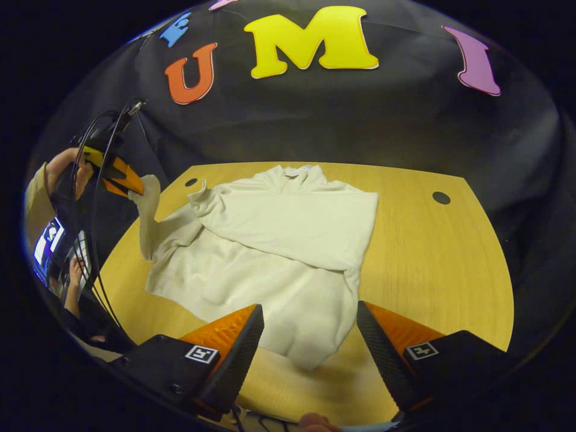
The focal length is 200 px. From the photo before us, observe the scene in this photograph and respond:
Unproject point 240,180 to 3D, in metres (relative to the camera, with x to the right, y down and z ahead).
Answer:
(-0.152, -0.126, 0.592)

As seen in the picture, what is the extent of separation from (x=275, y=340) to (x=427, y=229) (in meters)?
0.38

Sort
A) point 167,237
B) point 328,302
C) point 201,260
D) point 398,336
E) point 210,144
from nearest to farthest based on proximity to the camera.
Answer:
point 398,336
point 328,302
point 201,260
point 167,237
point 210,144

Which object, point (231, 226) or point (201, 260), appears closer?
point (201, 260)

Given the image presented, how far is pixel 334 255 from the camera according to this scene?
1.040 feet

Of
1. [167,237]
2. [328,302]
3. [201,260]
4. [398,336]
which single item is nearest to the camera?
[398,336]

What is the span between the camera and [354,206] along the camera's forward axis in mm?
409

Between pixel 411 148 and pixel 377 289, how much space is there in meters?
0.47

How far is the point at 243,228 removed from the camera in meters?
0.43

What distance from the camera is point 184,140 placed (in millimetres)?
715

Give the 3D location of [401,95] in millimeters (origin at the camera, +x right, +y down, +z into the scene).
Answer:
(280, -362, 339)

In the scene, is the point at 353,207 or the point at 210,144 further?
the point at 210,144

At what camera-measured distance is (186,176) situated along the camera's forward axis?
0.74m

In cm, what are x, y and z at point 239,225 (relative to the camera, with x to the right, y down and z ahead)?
(-11.3, 2.6, 43.9)

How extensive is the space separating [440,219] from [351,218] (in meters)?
0.22

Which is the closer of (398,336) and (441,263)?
(398,336)

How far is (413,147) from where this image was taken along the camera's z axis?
44.9 cm

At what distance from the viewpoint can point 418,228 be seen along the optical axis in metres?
0.34

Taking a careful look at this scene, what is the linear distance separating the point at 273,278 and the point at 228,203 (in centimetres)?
29.4

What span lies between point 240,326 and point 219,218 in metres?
0.39

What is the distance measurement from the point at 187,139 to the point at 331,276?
2.719ft

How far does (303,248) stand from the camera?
1.124ft

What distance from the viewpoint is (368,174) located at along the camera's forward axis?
51.9 centimetres
